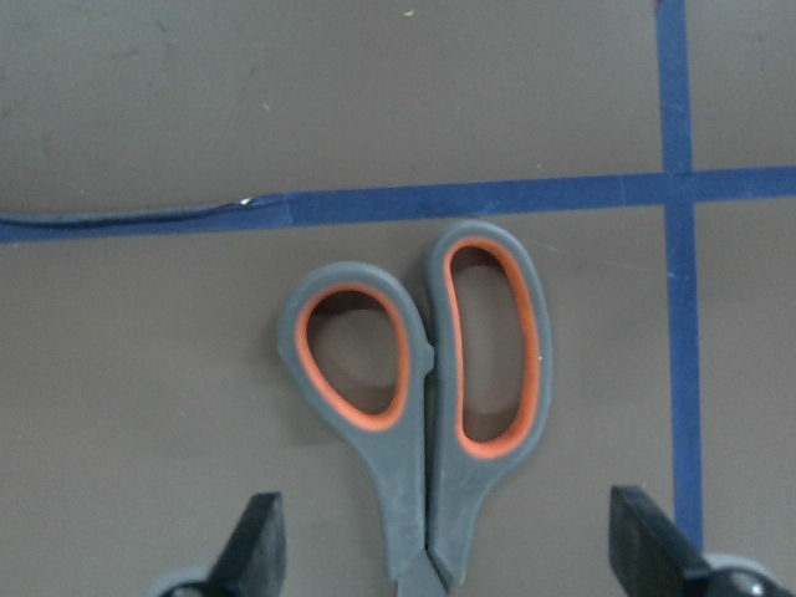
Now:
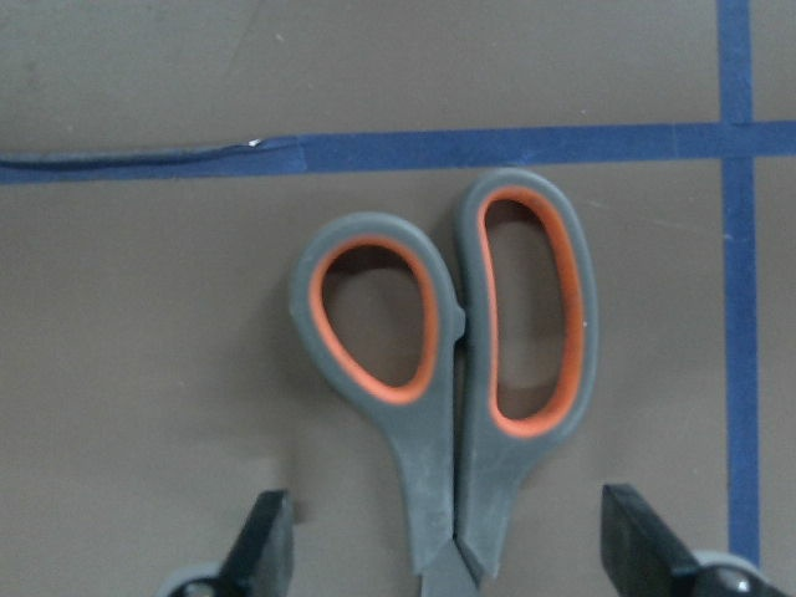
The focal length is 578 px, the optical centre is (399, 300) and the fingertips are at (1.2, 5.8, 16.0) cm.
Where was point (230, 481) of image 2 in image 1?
[227, 501]
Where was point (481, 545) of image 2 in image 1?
[450, 554]
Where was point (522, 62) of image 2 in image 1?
[482, 124]
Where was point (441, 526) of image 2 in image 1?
[414, 538]
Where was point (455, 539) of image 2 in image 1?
[427, 549]
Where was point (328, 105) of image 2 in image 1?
[310, 165]
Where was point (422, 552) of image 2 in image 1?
[397, 562]
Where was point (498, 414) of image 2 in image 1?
[464, 438]
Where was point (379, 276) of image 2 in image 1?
[358, 316]
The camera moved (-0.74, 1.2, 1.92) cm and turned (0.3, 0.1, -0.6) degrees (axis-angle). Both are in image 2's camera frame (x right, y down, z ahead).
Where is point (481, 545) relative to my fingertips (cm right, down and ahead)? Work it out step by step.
In image 1: (450, 554)
Lens distortion: small
With the camera's turn undone = (450, 554) rotated by (-0.3, -0.1, 0.6) degrees = (446, 558)
Shift in x = 446 - 481 = -35 px
Pixels from centre = 446 - 399 = 47 px
Depth = (focal length · move right - pixels from centre · move ahead) / shift = (578 · (-0.74) - 47 · 1.92) / (-35) = (-427.72 - 90.24) / (-35) = -517.96 / (-35) = 14.8 cm
Right of the camera = (x - centre x) · depth / focal length = (481 - 399) · 14.8 / 578 = 2.1 cm
Down from the camera = (y - centre y) · depth / focal length = (545 - 300) · 14.8 / 578 = 6.3 cm
Offset = (right, down, depth) - fingertips = (2.1, 6.3, 14.8) - (1.2, 5.8, 16.0) = (0.9, 0.5, -1.2) cm
Between the fingers? yes
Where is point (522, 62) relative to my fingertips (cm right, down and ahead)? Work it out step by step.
In image 1: (482, 124)
Lens distortion: small
With the camera's turn undone = (482, 124) rotated by (-0.3, -0.1, 0.6) degrees = (483, 128)
Shift in y = 128 - 62 = 66 px
Pixels from centre = 128 - 300 = -172 px
Depth = (focal length · move down - pixels from centre · move ahead) / shift = (578 · 1.2 - (-172) · 1.92) / 66 = (693.6 - (-330.24)) / 66 = 1023.84 / 66 = 15.5 cm
Right of the camera = (x - centre x) · depth / focal length = (522 - 399) · 15.5 / 578 = 3.3 cm
Down from the camera = (y - centre y) · depth / focal length = (62 - 300) · 15.5 / 578 = -6.4 cm
Offset = (right, down, depth) - fingertips = (3.3, -6.4, 15.5) - (1.2, 5.8, 16.0) = (2.1, -12.2, -0.5) cm
Between the fingers? no
